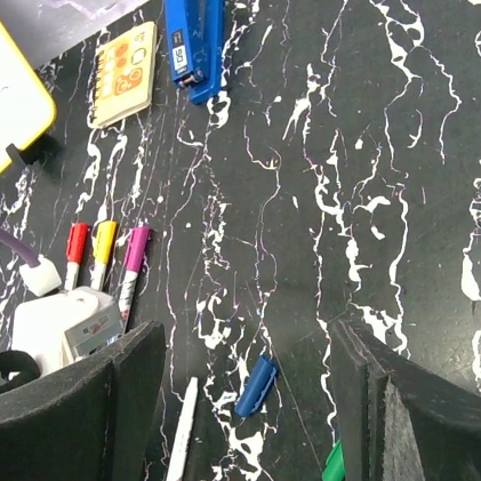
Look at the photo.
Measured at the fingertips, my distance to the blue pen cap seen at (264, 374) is 15.4 cm.
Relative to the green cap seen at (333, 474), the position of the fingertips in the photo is higher.
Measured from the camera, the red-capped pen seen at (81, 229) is 44.6 cm away.
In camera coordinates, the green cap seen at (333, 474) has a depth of 25.6 cm.
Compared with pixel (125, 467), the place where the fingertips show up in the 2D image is higher.
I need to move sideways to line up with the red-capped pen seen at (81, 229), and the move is 17.7 cm left.
